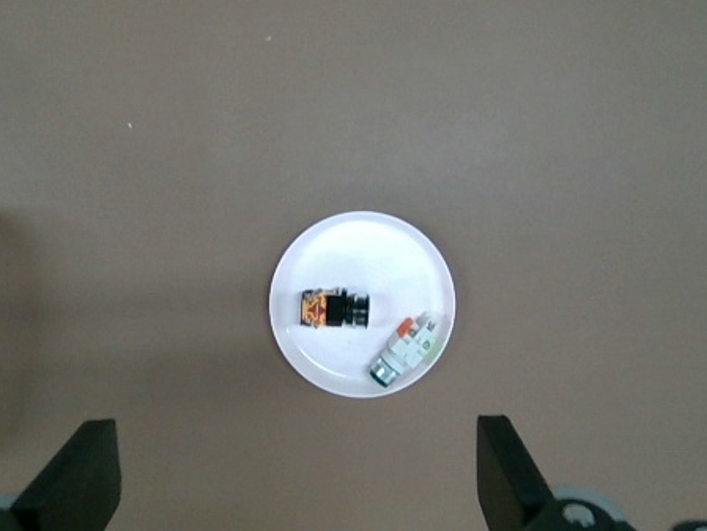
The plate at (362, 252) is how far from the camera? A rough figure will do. That's 0.62 m.
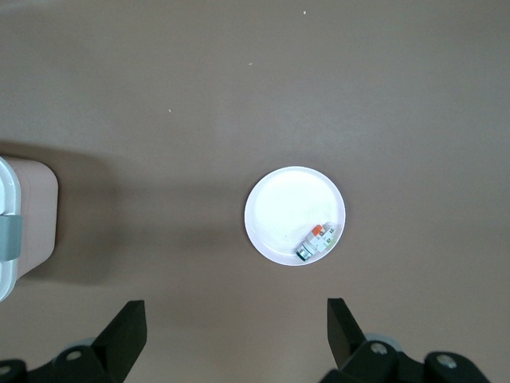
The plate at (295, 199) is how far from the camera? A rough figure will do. That's 0.57 m.
